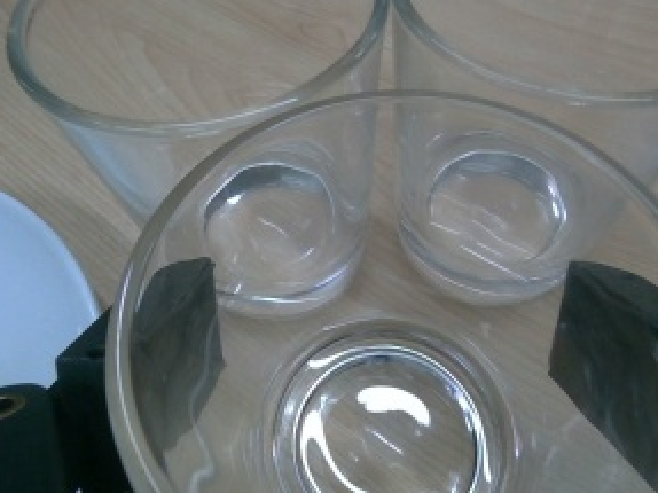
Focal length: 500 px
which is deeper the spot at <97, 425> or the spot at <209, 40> the spot at <209, 40>
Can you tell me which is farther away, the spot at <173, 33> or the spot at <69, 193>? the spot at <173, 33>
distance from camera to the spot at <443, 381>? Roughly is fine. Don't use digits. thirteen centimetres
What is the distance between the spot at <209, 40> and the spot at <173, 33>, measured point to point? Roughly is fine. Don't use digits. two centimetres
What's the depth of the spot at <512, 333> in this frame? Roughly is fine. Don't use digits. fourteen centimetres
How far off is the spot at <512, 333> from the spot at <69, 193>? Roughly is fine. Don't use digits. sixteen centimetres
